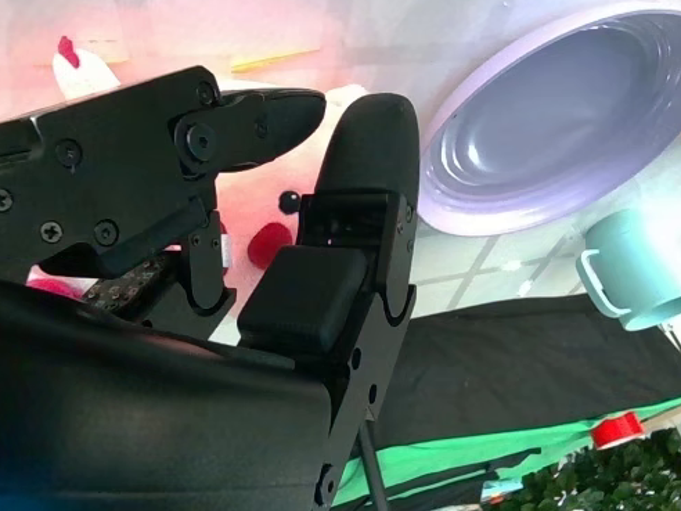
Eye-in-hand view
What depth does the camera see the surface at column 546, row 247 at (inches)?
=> 21 inches.
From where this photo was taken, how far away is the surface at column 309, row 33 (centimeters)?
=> 25 centimeters.
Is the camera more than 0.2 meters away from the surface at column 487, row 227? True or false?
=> True.
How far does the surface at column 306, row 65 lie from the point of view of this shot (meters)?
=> 0.27 meters.
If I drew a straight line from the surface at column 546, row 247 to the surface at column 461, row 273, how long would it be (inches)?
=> 3 inches.
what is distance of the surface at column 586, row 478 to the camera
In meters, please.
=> 4.24 meters.
